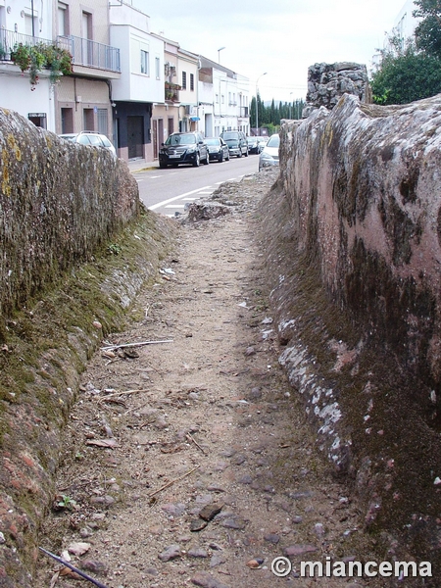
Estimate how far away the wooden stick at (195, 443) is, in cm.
355.0
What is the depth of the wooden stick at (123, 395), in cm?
411.3
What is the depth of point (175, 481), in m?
3.156
